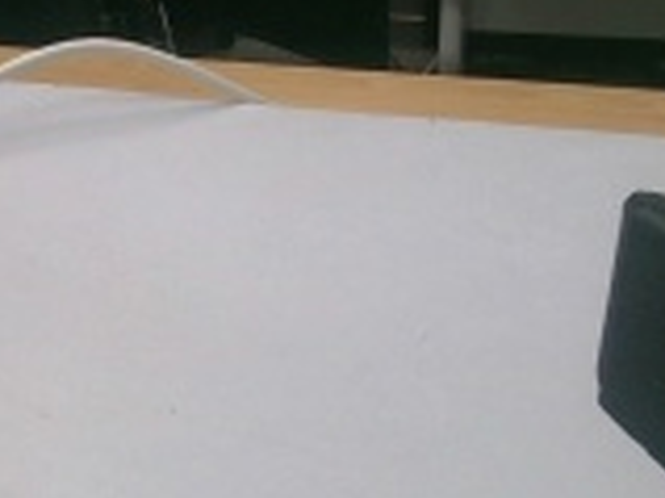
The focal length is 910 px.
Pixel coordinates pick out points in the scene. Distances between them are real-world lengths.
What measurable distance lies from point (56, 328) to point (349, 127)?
18.8 centimetres

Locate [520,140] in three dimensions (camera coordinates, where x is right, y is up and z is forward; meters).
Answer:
(0.079, 0.049, 0.422)

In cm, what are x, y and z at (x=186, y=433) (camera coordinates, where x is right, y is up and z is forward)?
(-4.2, -5.2, 26.1)

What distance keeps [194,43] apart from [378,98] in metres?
1.868

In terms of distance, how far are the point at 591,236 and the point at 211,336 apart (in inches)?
5.74

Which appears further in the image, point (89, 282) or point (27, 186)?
point (27, 186)

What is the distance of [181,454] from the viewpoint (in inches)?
9.98

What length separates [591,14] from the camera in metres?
1.802

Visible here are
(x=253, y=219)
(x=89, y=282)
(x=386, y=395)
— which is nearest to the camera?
(x=386, y=395)

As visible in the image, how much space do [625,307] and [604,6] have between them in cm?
180.0

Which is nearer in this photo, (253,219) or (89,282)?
(89,282)

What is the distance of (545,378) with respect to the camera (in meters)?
0.286

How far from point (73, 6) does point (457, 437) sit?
1609 millimetres

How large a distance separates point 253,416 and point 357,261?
3.49 inches

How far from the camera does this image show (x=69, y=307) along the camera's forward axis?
1.014 ft

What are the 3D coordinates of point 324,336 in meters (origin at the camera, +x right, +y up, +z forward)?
(-0.004, -0.028, 0.300)

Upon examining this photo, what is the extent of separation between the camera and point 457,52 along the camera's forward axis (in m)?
1.841

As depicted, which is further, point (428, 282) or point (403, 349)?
point (428, 282)

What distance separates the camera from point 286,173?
1.292 ft

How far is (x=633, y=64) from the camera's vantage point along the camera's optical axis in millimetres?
2099

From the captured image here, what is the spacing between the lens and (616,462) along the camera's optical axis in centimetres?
25.9

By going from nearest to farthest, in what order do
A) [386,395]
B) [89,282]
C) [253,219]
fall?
[386,395] → [89,282] → [253,219]

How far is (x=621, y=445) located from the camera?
0.867ft
